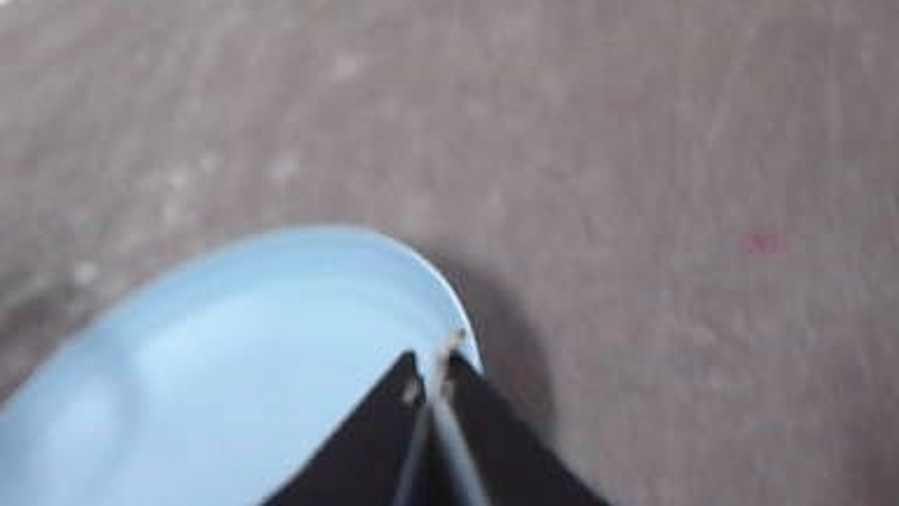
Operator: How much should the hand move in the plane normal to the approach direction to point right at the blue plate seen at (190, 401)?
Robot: 8 cm left, then 13 cm down.
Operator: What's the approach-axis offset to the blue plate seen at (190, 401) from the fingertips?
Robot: Around 19 cm.
